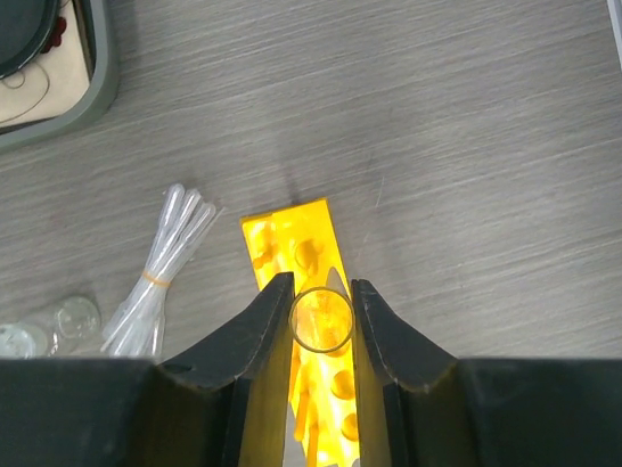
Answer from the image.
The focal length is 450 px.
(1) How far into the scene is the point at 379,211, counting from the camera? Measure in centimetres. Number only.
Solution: 39.7
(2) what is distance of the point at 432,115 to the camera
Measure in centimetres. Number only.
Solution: 39.3
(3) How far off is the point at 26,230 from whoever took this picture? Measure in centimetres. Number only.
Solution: 40.6
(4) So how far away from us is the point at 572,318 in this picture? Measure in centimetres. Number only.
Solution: 39.7
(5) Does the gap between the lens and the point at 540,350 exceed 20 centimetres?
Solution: yes
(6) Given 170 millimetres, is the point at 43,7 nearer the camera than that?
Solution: no
